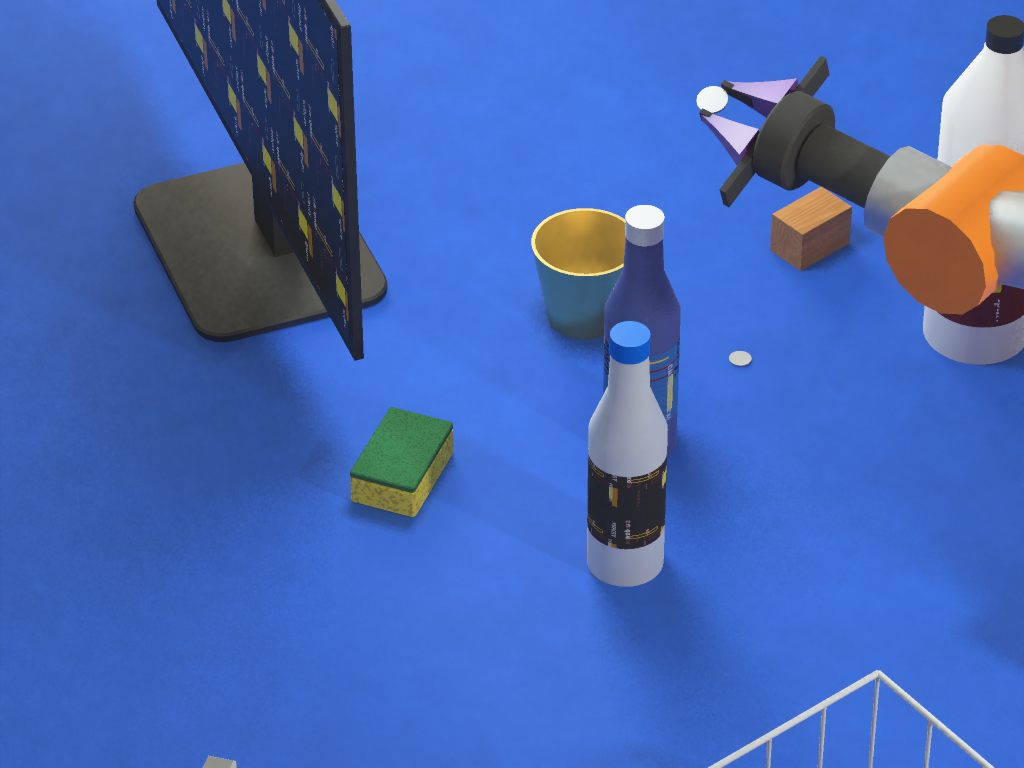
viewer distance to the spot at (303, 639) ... 2.88 metres
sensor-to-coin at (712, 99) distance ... 2.79 metres
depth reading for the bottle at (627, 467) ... 2.84 metres
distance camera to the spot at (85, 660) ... 2.87 metres
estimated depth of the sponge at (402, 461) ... 2.99 metres
